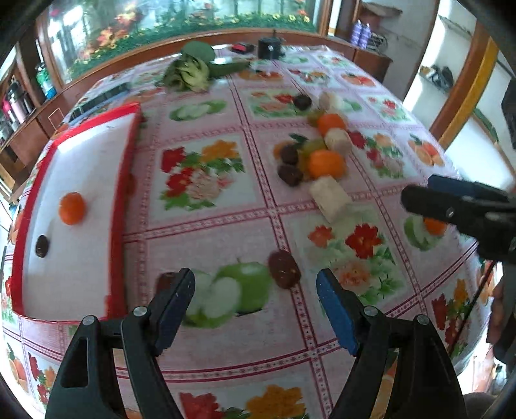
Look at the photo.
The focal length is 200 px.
wondering how long the dark brown fruit at (284, 269) is
1.2 inches.
farther from camera: the table at (206, 355) or the red-rimmed tray at (121, 193)?
The red-rimmed tray.
Would a 1.3 inches slot accommodate the dark brown fruit at (284, 269) widthwise? (yes/no)
Yes.
